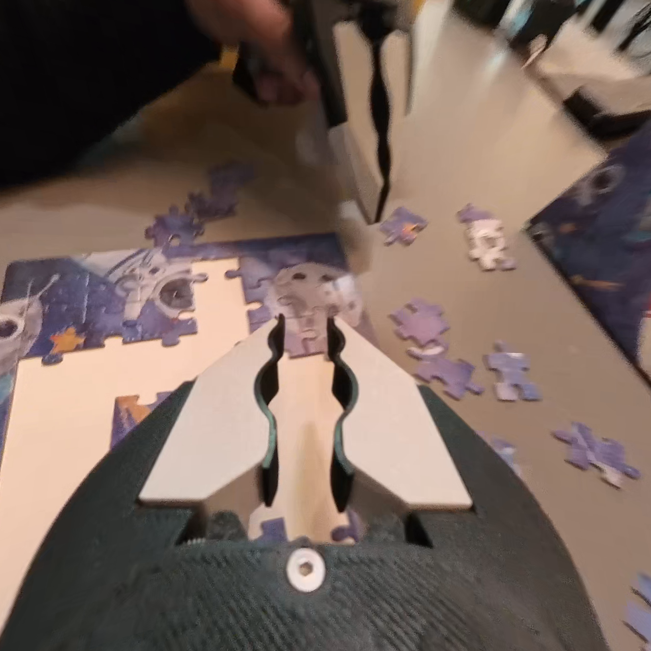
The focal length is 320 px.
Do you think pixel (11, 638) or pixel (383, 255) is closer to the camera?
pixel (11, 638)
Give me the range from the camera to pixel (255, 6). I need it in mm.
190 millimetres
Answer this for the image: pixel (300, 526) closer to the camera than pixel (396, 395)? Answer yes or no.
no
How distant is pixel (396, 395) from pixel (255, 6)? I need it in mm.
229 millimetres
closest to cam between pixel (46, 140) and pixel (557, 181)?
pixel (46, 140)
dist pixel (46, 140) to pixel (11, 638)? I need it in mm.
285 millimetres
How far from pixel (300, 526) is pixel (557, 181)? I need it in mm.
374 millimetres
